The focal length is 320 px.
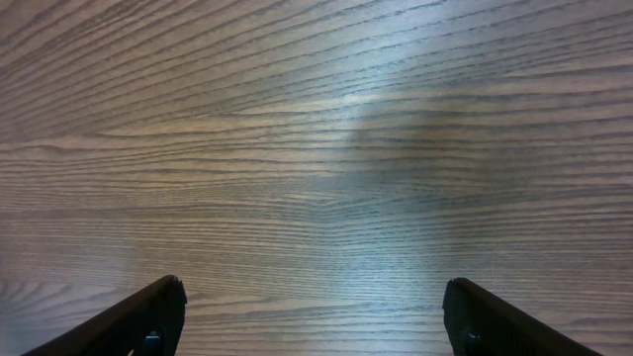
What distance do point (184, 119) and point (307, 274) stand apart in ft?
0.524

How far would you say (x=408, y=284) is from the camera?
0.242 metres

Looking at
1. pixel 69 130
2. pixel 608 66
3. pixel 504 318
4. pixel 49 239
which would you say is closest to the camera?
pixel 504 318

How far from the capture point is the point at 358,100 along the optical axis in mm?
212

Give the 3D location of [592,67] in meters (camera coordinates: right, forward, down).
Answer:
(0.151, 0.172, -0.059)

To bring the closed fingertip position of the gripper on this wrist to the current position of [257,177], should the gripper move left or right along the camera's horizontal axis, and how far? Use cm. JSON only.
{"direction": "left", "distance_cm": 4.3}

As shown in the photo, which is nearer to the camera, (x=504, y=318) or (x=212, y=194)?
(x=504, y=318)

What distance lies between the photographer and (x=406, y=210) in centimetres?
22.5

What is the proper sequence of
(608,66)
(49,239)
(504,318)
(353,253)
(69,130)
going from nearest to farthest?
1. (504,318)
2. (608,66)
3. (353,253)
4. (69,130)
5. (49,239)

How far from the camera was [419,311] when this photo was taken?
0.807ft

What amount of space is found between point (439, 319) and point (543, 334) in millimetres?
207

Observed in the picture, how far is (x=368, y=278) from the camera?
0.821 feet

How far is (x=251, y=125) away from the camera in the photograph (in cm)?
23.9

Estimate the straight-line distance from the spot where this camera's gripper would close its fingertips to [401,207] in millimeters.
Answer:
145

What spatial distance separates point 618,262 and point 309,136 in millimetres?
211

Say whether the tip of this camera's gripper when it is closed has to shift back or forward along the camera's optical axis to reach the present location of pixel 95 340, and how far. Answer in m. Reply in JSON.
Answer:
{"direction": "back", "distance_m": 0.036}

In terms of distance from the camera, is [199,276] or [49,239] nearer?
[199,276]

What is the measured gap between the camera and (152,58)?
0.245m

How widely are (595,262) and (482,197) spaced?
0.080 metres

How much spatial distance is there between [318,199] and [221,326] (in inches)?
6.95

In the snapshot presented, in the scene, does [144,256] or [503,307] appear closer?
[503,307]

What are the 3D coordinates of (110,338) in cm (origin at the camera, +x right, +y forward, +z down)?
(-4.0, 6.2, 3.2)

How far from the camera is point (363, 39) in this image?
0.655 ft

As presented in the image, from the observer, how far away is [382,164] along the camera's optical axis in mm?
220

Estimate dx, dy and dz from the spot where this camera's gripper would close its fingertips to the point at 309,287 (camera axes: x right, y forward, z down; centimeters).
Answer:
(-0.4, 17.4, 5.8)

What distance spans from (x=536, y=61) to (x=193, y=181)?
0.253 meters

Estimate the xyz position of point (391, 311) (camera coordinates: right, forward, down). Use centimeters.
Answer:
(6.2, 25.4, 10.8)
